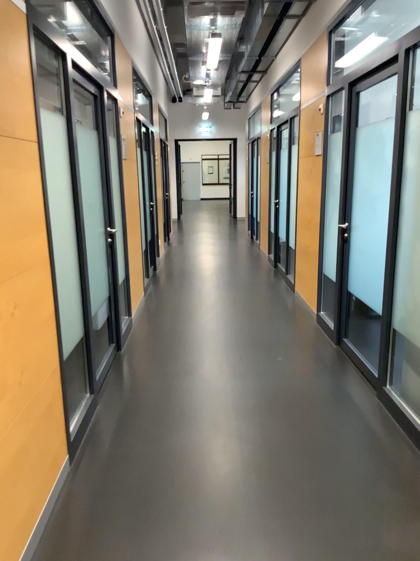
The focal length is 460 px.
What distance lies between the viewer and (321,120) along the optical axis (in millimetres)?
4176

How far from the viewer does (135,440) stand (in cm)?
256

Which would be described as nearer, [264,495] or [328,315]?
[264,495]

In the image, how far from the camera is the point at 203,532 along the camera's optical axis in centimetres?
190

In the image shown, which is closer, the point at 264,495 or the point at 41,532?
the point at 41,532

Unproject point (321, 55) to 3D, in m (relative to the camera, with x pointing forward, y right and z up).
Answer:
(4.02, 0.96, 1.94)

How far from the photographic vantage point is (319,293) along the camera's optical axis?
4.41 meters

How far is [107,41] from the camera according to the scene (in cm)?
381

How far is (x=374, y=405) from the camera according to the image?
289cm

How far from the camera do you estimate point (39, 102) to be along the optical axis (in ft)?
6.67

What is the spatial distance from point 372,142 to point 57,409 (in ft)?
8.19

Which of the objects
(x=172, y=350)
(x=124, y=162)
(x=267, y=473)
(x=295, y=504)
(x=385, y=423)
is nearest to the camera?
(x=295, y=504)

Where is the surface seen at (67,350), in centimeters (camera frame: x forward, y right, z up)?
(244, -75, -38)

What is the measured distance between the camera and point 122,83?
4.14m

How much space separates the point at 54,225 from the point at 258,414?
1605 mm

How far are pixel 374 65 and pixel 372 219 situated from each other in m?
0.95

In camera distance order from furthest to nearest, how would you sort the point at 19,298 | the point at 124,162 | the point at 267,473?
1. the point at 124,162
2. the point at 267,473
3. the point at 19,298

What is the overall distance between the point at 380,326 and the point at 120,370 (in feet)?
6.21

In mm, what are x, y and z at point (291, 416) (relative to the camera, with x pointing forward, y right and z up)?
(2785, 481, -825)

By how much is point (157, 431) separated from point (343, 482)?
104 cm

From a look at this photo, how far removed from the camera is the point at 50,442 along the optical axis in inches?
81.8

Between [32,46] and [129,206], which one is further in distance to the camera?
[129,206]

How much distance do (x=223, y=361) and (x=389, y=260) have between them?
60.5 inches
